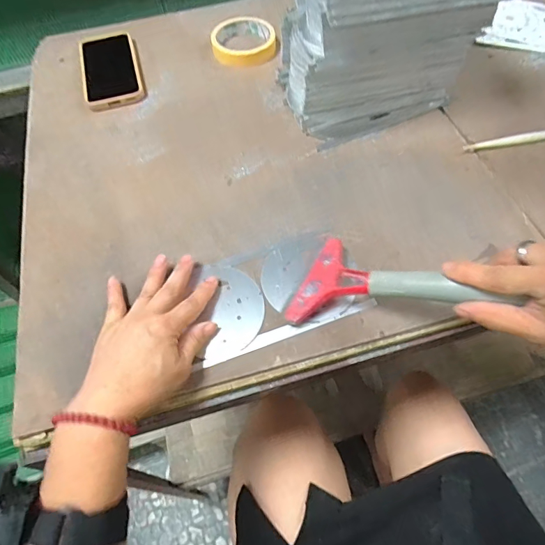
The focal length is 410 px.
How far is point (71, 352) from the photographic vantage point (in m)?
0.380

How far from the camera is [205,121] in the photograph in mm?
525

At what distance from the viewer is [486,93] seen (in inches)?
21.42

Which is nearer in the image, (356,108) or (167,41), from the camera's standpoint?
(356,108)

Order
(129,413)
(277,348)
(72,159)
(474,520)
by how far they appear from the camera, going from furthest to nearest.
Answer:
(72,159), (474,520), (277,348), (129,413)

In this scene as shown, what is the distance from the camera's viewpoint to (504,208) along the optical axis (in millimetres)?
451

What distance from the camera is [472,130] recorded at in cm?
51.2

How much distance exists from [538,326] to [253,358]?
0.223 meters

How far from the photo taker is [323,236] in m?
0.436

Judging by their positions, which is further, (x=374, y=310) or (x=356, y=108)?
(x=356, y=108)

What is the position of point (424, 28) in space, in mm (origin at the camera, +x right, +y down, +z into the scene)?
(165, -265, 444)

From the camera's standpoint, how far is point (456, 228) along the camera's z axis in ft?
1.428

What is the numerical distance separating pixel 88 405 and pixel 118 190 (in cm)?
27.0

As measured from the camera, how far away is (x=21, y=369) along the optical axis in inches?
14.47

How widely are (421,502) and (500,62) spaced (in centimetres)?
58.7

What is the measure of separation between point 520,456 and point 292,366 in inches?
36.98

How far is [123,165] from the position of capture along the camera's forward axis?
1.634ft

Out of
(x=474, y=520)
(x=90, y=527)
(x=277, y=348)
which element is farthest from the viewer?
(x=474, y=520)

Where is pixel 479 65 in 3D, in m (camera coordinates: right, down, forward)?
(0.287, -0.288, 0.567)

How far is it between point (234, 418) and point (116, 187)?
21.38 inches

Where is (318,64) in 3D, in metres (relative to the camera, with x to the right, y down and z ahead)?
(0.049, -0.223, 0.437)

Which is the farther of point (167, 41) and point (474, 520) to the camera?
point (167, 41)

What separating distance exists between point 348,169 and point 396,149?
7.2cm
